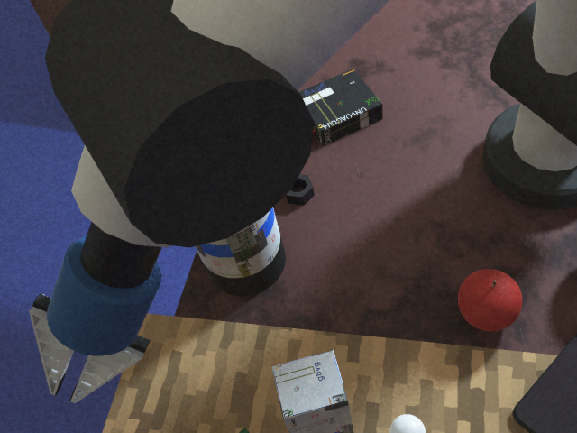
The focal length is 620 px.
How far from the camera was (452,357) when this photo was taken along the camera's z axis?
0.593m

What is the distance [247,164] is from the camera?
1.045 ft

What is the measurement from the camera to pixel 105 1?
32.0 centimetres

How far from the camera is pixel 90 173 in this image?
0.339 meters

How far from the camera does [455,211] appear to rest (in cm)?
68.9

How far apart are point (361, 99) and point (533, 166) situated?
0.734 ft

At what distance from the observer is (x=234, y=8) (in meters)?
0.300

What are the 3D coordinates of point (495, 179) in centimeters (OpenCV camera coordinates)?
(23.4, -4.1, 69.0)

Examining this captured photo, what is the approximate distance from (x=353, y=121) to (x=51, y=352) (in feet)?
1.475

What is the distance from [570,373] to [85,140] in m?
0.472

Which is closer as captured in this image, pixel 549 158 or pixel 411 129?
pixel 549 158

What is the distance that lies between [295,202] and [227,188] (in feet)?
1.315

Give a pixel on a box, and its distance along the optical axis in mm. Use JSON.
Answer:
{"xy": [341, 106], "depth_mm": 766}

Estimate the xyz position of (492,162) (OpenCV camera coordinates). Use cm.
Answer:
(22.8, -6.0, 68.2)

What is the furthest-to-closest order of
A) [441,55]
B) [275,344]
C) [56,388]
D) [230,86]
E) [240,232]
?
[441,55] > [275,344] > [240,232] > [56,388] > [230,86]

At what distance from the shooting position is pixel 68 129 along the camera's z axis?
2089 mm

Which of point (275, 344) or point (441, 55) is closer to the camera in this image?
point (275, 344)

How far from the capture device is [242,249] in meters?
0.592

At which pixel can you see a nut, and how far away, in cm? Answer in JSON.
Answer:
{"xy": [302, 195], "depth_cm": 71.1}
